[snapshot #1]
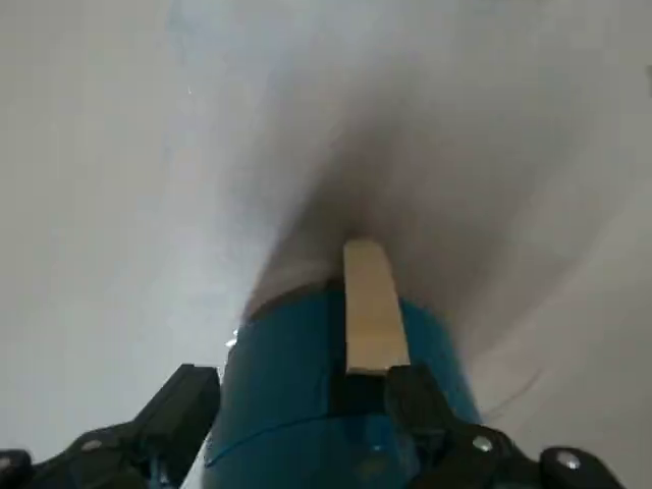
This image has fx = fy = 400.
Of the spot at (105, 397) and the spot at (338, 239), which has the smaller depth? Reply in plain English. Of the spot at (105, 397) and the spot at (338, 239), the lower depth value goes to the spot at (338, 239).
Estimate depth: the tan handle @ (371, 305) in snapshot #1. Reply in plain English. The estimated depth of the tan handle @ (371, 305) in snapshot #1 from the camera is 9.8 inches.
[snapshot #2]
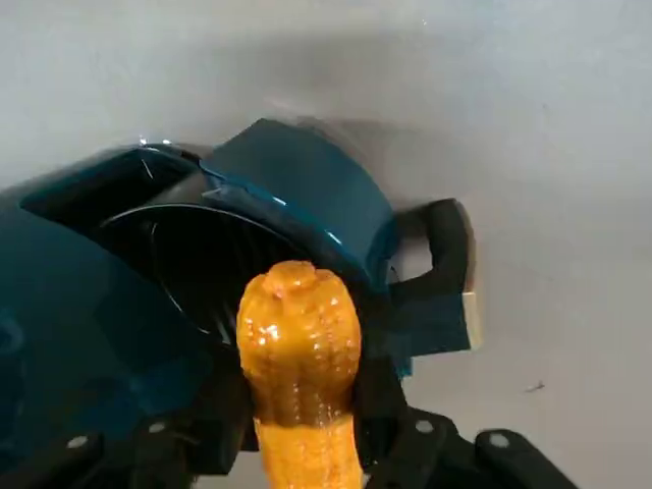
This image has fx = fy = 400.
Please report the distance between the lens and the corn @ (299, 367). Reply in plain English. The depth of the corn @ (299, 367) is 4.7 inches.
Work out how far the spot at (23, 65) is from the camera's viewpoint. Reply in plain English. The camera sees the spot at (23, 65) at a depth of 12.2 inches.
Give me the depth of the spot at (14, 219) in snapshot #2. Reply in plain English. Relative to the camera, the spot at (14, 219) in snapshot #2 sits at a depth of 7.5 inches.
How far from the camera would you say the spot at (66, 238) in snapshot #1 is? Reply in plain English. The camera is separated from the spot at (66, 238) in snapshot #1 by 12.6 inches.
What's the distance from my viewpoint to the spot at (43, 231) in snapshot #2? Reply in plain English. Relative to the camera, the spot at (43, 231) in snapshot #2 sits at a depth of 7.5 inches.
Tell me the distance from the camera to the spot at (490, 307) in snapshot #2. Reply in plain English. The spot at (490, 307) in snapshot #2 appears at a camera distance of 12.6 inches.
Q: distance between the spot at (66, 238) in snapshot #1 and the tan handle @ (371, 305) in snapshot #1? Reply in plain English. Between the spot at (66, 238) in snapshot #1 and the tan handle @ (371, 305) in snapshot #1, the distance is 10.0 inches.
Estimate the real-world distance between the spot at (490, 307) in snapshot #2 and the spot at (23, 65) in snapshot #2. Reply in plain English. A straight line from the spot at (490, 307) in snapshot #2 to the spot at (23, 65) in snapshot #2 would be 16.5 inches long.
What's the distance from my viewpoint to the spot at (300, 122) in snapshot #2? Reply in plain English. The spot at (300, 122) in snapshot #2 is at a depth of 11.2 inches.
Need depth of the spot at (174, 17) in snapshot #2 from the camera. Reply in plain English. From where the picture was taken, the spot at (174, 17) in snapshot #2 is about 10.6 inches away.
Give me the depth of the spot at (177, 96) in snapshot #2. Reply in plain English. The distance between the camera and the spot at (177, 96) in snapshot #2 comes out to 11.6 inches.
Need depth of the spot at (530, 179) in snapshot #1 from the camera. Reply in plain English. From where the picture was taken, the spot at (530, 179) in snapshot #1 is about 11.8 inches away.
